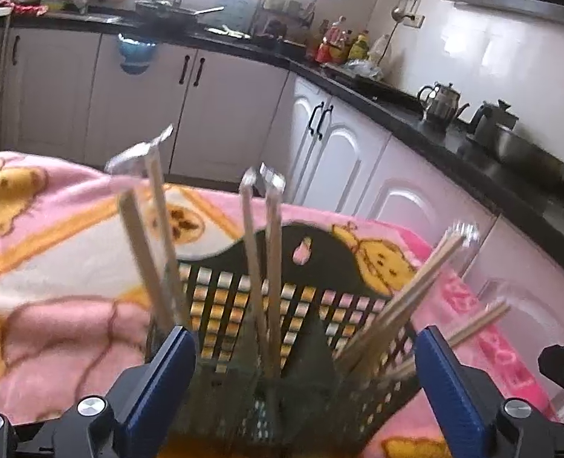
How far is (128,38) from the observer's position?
122.8 centimetres

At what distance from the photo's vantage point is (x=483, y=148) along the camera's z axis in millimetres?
1013

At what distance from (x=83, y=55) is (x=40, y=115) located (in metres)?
0.317

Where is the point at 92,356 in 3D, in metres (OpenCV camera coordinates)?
(-0.161, 0.105, 0.272)

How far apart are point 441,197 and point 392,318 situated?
1.779ft

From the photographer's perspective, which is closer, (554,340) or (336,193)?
(554,340)

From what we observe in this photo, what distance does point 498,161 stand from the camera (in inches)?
33.77

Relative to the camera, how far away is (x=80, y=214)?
1.410ft

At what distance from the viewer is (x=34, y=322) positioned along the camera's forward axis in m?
0.268

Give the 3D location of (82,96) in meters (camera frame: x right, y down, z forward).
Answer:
(-0.833, -0.553, 1.323)

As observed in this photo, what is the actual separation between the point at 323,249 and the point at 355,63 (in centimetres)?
168.6

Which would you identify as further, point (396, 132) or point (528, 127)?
point (528, 127)

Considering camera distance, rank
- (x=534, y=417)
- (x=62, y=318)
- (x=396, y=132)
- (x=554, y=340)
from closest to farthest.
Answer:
(x=534, y=417)
(x=62, y=318)
(x=554, y=340)
(x=396, y=132)

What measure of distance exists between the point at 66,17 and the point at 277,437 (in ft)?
5.313

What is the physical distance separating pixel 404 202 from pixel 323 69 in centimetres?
78.6

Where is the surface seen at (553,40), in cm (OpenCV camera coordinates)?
(91.3, -66.0, 90.2)

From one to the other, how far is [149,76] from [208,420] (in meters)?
1.460

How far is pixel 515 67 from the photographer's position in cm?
107.1

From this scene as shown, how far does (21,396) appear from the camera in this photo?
0.213m

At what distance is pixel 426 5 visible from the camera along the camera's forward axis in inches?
60.39

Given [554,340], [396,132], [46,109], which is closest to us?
[554,340]

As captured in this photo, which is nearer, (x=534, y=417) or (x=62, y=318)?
(x=534, y=417)

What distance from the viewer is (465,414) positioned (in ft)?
0.247
